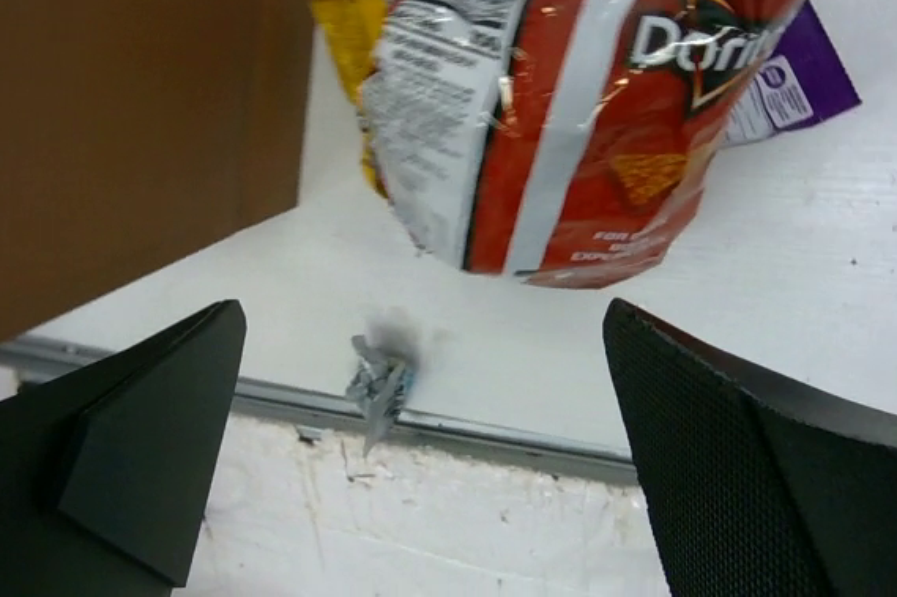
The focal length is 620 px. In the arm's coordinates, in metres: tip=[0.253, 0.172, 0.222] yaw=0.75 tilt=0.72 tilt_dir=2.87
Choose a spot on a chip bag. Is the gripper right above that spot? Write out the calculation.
Chip bag: at (579, 30)
Spot straight below the gripper: (529, 212)
Offset right in the picture ≈ 0.018 m
Offset up in the picture ≈ 0.064 m
Picture right, in the arm's axes = (cos(yaw), sin(yaw)) = (cos(0.75), sin(0.75)) = (0.732, 0.682)
Picture up, in the arm's axes = (-sin(yaw), cos(yaw)) = (-0.682, 0.732)
Move = offset right × picture right + offset up × picture up = 0.018 × (0.732, 0.682) + 0.064 × (-0.682, 0.732) = (-0.030, 0.059) m
Target = tip + move = (0.253, 0.172) + (-0.030, 0.059) = (0.223, 0.231) m
Distance to move = √((-0.030)² + 0.059²) = 0.066 m
Lined up (within 0.02 m)? 0.066 ≥ 0.02, so no
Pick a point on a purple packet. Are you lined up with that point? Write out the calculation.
Purple packet: at (800, 88)
Spot straight below the gripper: (529, 212)
Offset right in the picture ≈ 0.092 m
Offset up in the picture ≈ 0.044 m
Picture right, in the arm's axes = (cos(yaw), sin(yaw)) = (cos(0.75), sin(0.75)) = (0.732, 0.682)
Picture up, in the arm's axes = (-sin(yaw), cos(yaw)) = (-0.682, 0.732)
Move = offset right × picture right + offset up × picture up = 0.092 × (0.732, 0.682) + 0.044 × (-0.682, 0.732) = (0.037, 0.095) m
Target = tip + move = (0.253, 0.172) + (0.037, 0.095) = (0.290, 0.267) m
Distance to move = √(0.037² + 0.095²) = 0.102 m
Lined up (within 0.02 m)? 0.102 ≥ 0.02, so no
